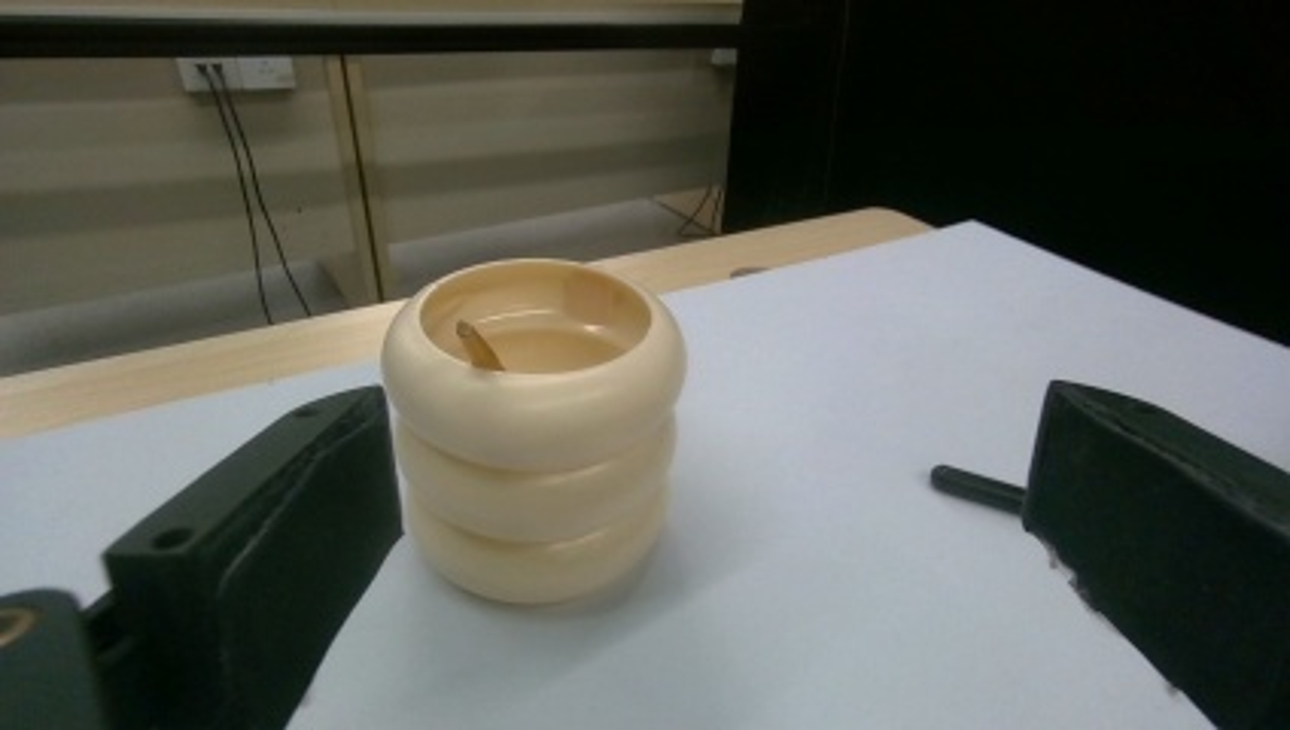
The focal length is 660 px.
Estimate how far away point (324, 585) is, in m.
0.071
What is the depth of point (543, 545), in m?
0.223
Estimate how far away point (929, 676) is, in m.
0.230
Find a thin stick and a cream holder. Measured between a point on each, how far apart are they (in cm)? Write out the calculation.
Thin stick: at (482, 354), depth ≈ 19.4 cm
Cream holder: at (533, 445), depth ≈ 19.3 cm
Offset in the image plane ≈ 3.1 cm
Depth offset = 19.4 - 19.3 = 0.1 cm
Total distance = sqrt(offset in the image plane^2 + depth offset^2) = sqrt(3.1^2 + 0.1^2) = 3.1 cm
